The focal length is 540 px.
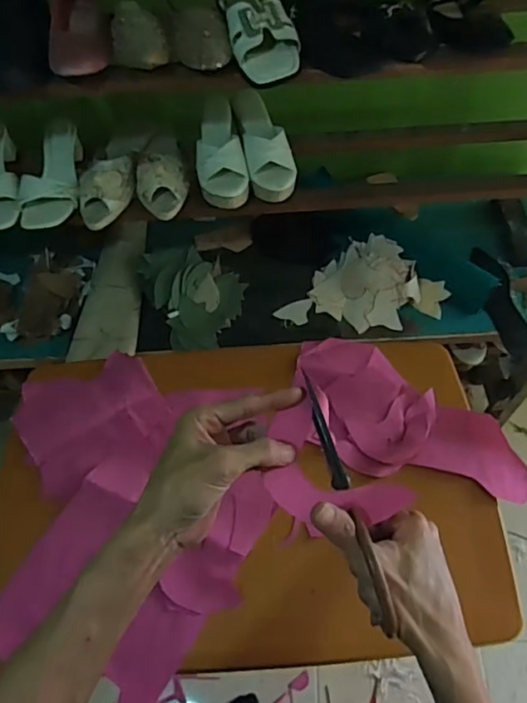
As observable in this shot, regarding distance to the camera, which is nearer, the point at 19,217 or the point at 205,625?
the point at 205,625

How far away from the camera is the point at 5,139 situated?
38.93 inches

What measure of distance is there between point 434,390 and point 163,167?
0.59 metres

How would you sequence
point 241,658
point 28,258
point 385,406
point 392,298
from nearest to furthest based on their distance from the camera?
point 241,658 < point 385,406 < point 392,298 < point 28,258

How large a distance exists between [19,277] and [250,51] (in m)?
0.76

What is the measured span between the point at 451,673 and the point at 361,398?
54.7cm

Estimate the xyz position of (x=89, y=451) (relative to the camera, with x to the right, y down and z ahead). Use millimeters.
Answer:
(-271, 156, 842)

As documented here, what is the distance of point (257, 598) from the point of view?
735 millimetres

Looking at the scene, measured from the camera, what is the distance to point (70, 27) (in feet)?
2.59

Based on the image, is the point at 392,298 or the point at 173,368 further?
the point at 392,298

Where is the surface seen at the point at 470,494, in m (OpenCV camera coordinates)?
(0.315, 0.217, 0.824)

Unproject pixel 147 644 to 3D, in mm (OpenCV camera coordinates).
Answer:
(-154, 390, 720)

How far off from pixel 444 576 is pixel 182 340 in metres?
0.77

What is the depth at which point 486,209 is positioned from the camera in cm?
121.4

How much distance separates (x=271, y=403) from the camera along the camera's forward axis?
434 mm

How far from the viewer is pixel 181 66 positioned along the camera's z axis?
75.8 cm

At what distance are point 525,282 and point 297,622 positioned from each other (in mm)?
852

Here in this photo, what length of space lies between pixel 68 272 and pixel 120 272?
128 millimetres

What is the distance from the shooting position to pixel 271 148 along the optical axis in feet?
3.02

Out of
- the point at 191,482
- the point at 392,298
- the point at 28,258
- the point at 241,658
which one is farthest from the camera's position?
the point at 28,258

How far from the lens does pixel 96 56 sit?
28.45 inches

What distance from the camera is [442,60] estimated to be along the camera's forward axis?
2.585ft

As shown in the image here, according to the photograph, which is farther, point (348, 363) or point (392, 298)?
point (392, 298)
